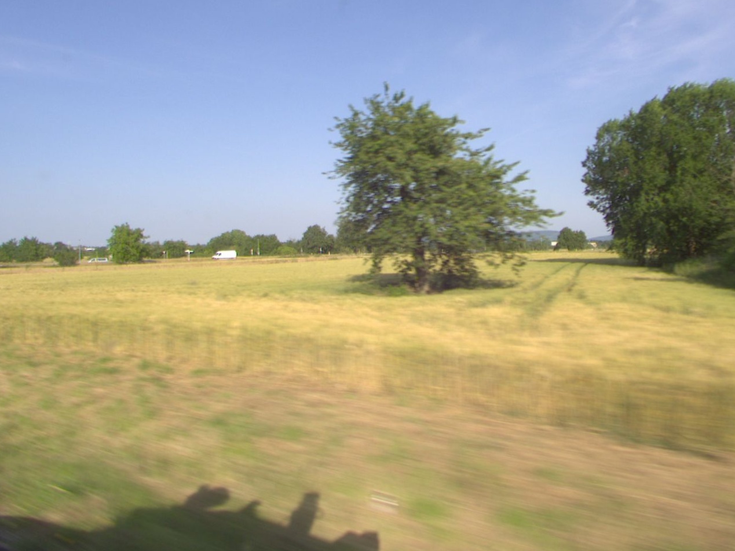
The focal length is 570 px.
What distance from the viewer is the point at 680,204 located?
4444 centimetres

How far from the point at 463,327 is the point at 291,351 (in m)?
3.57

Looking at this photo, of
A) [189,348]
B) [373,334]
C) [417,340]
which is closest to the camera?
[417,340]

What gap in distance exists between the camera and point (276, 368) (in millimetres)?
8276

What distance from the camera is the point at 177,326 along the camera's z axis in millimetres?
9338

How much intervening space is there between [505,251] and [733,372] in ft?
66.2

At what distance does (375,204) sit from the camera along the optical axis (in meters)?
27.8

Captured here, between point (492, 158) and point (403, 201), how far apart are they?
13.3ft

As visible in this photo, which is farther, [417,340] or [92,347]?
[92,347]

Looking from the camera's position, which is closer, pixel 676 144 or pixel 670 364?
pixel 670 364

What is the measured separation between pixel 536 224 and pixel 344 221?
8129 mm

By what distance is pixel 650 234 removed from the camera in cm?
4632

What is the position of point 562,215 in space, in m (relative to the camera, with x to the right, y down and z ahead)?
(8.33, -2.49, 23.87)

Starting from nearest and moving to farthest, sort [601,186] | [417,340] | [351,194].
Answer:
[417,340] → [351,194] → [601,186]

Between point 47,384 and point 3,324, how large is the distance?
7.18m

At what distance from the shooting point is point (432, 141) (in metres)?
22.7

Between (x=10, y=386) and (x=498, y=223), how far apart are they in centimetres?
2063

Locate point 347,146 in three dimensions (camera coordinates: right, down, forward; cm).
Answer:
(-79, -518, 2368)

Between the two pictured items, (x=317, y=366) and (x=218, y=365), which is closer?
(x=317, y=366)

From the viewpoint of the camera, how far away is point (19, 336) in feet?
40.4

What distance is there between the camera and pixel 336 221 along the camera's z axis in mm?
24395

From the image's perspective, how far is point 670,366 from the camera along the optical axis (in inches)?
255

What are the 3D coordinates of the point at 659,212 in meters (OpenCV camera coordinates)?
(24.45, -5.12, 46.31)
